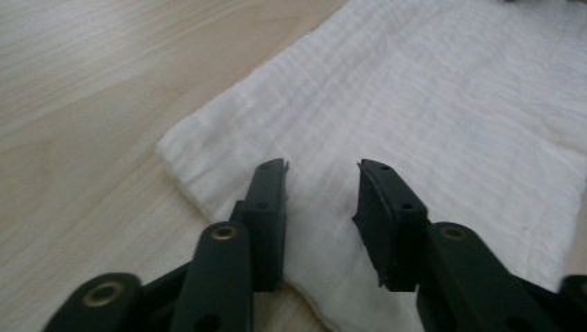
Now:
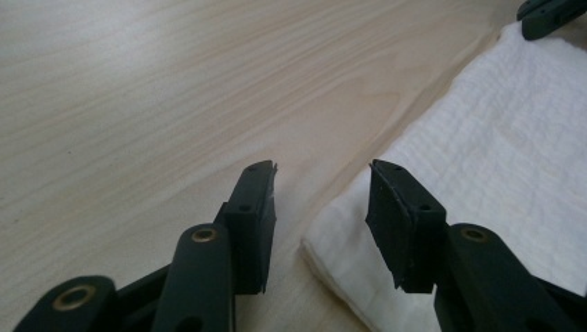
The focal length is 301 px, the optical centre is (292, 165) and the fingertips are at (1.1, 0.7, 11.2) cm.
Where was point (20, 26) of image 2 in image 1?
out of view
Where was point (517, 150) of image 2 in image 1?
[414, 61]
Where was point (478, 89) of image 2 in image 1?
[374, 2]
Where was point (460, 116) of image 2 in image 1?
[349, 28]
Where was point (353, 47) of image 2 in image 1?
out of view
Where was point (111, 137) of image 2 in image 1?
out of view
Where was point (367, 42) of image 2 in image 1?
out of view
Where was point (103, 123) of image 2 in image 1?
out of view
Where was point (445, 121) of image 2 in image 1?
[331, 33]
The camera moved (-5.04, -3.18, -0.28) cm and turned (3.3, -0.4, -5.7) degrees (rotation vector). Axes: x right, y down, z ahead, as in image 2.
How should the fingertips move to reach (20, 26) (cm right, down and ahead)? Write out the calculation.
In image 1: out of view, so can't triangulate
Estimated depth ≈ 14.5 cm
Right of the camera = (x - centre x) · depth / focal length = (20 - 292) · 14.5 / 301 = -13.1 cm
Down from the camera = (y - centre y) · depth / focal length = (26 - 165) · 14.5 / 301 = -6.7 cm
Offset = (right, down, depth) - fingertips = (-13.1, -6.7, 14.5) - (1.1, 0.7, 11.2) = (-14.2, -7.4, 3.3) cm
Is that point where the fingertips would close? no
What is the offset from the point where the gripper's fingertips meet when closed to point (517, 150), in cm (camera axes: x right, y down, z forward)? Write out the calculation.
In image 1: (414, 61)
Lens distortion: small
With the camera's turn undone = (414, 61) rotated by (-3.3, 0.4, 5.7) degrees = (423, 92)
Parallax in x = 423 - 517 = -94 px
Pixels from centre = 423 - 292 = 131 px
Depth = (focal length · move right - pixels from centre · move ahead) / parallax = (301 · (-5.04) - 131 · (-0.28)) / (-94) = (-1517.04 - (-36.68)) / (-94) = -1480.36 / (-94) = 15.7 cm
Right of the camera ≈ 11.9 cm
Down from the camera ≈ -0.8 cm
Offset = (right, down, depth) - fingertips = (11.9, -0.8, 15.7) - (1.1, 0.7, 11.2) = (10.8, -1.5, 4.5) cm
Is that point where the fingertips would close? no
